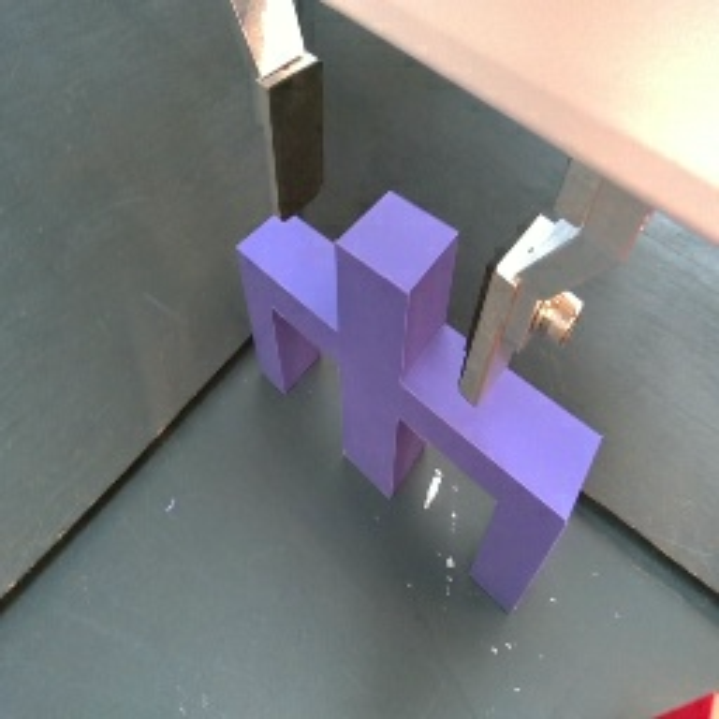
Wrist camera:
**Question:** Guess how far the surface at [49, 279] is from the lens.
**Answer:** ~19.6 cm

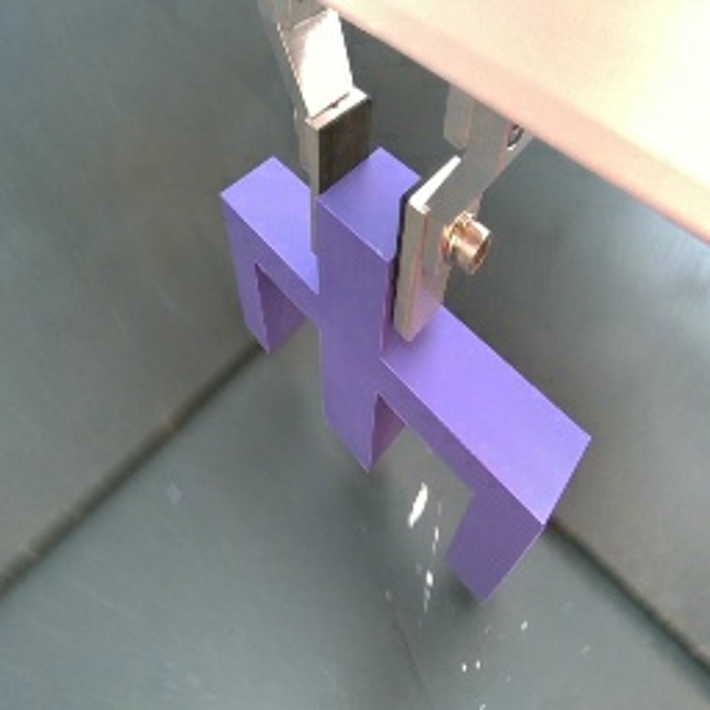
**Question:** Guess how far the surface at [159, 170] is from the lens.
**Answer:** ~23.3 cm

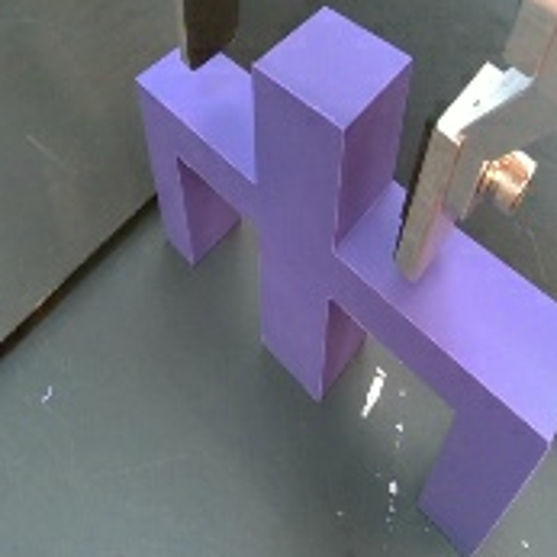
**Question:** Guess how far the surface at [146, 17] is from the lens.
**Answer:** ~23.2 cm

